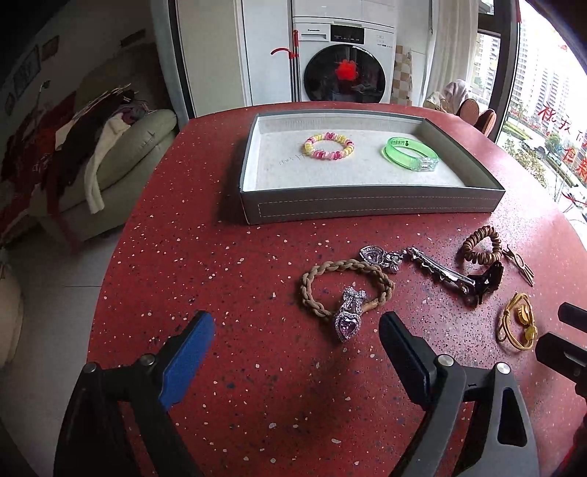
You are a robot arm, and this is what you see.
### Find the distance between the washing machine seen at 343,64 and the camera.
Somewhere near 93.6 cm.

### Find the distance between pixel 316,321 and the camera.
Somewhere near 13.9 cm.

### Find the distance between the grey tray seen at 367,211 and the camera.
Somewhere near 18.9 cm.

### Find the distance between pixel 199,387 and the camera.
Somewhere near 11.3 cm.

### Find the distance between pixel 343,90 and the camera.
Somewhere near 107.5 cm.

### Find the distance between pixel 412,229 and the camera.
Somewhere near 18.5 cm.

